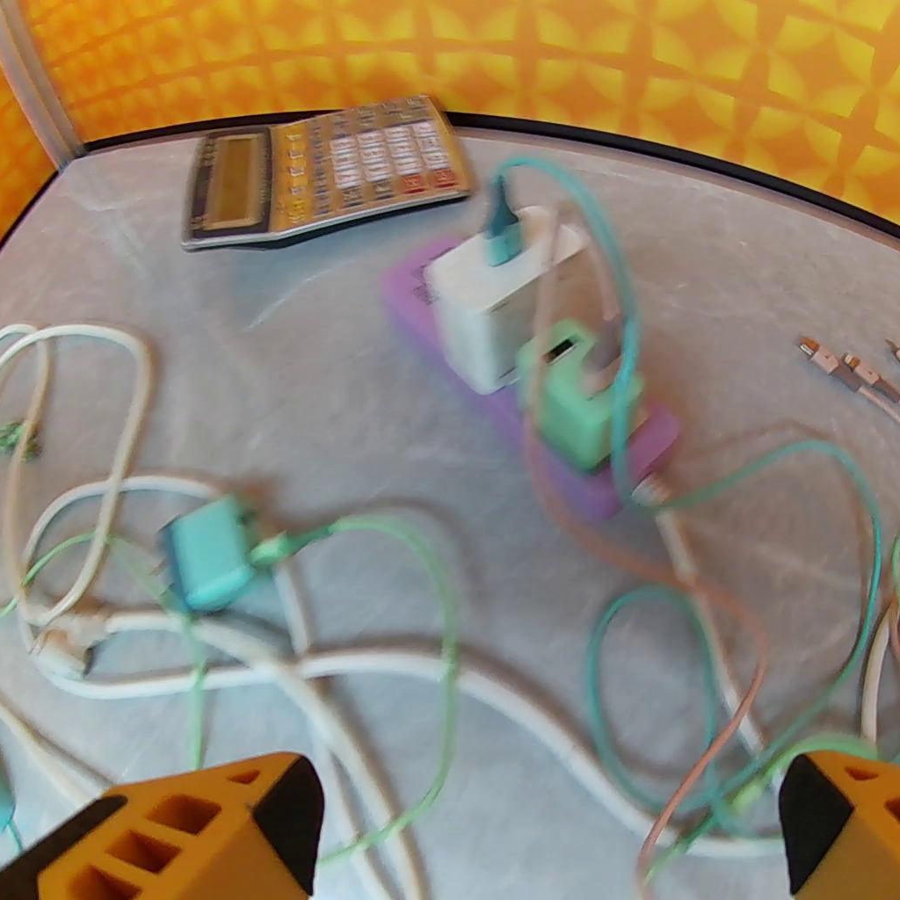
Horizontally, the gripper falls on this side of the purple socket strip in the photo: left
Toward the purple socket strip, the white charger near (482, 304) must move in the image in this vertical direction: down.
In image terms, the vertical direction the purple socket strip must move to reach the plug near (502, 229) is up.
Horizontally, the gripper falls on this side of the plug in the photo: right
